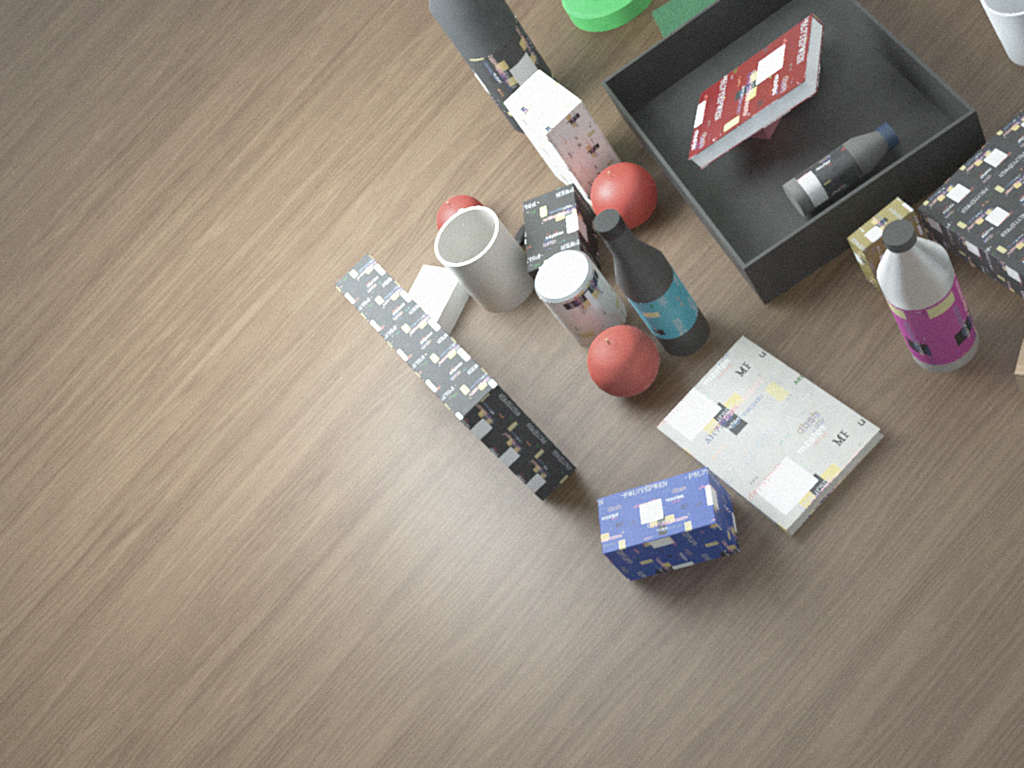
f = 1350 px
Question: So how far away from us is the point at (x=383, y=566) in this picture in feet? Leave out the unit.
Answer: 5.3

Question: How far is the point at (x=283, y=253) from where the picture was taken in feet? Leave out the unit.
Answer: 6.6

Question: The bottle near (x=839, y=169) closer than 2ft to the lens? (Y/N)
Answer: N

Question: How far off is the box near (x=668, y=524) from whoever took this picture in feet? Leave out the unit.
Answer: 4.5

